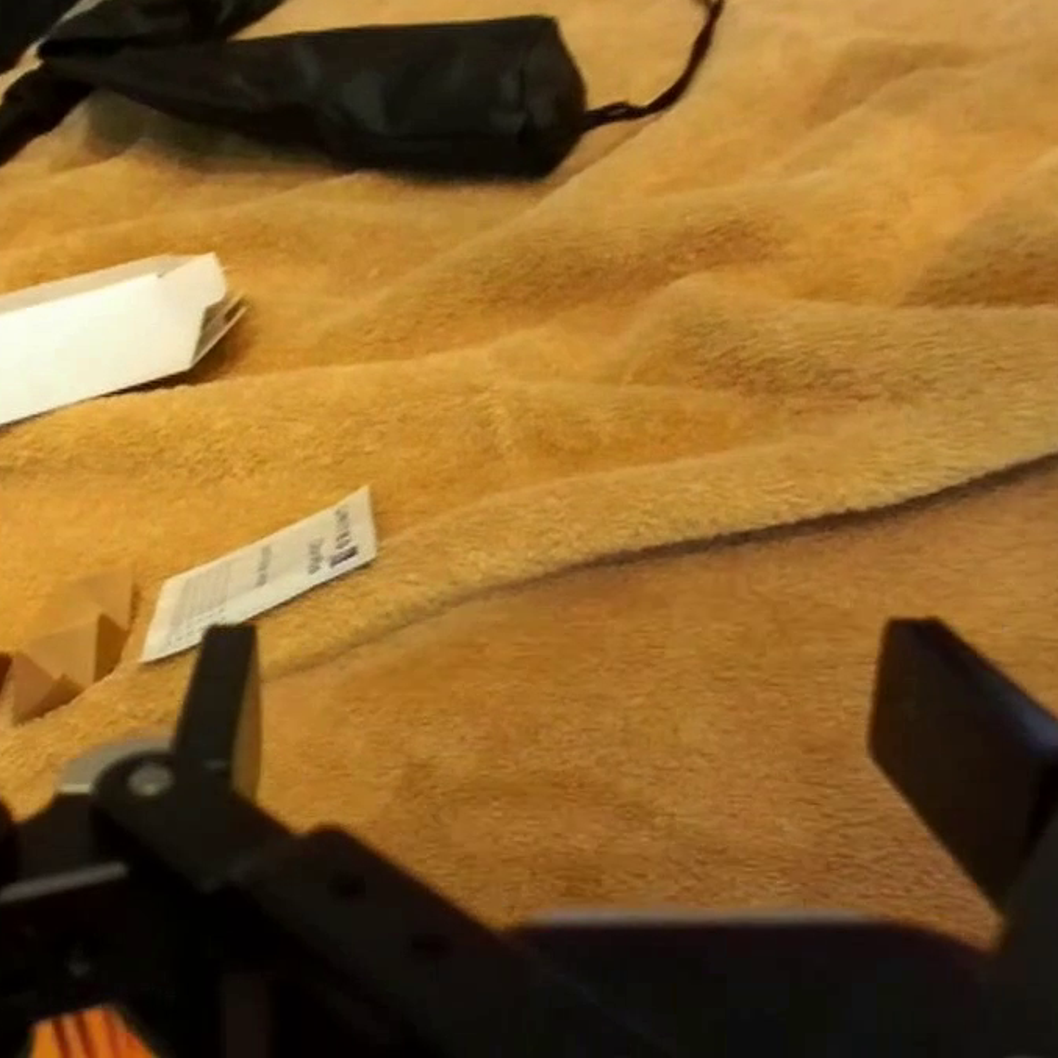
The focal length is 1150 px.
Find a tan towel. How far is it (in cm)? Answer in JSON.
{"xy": [758, 402], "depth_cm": 34.6}
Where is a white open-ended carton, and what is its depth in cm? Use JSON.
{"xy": [10, 363], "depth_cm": 44.7}
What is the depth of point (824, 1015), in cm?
8.5
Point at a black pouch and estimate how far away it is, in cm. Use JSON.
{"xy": [383, 89], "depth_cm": 50.3}
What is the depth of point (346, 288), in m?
0.485
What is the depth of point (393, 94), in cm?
50.0
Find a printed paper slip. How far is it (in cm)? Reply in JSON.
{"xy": [264, 572], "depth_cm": 36.5}
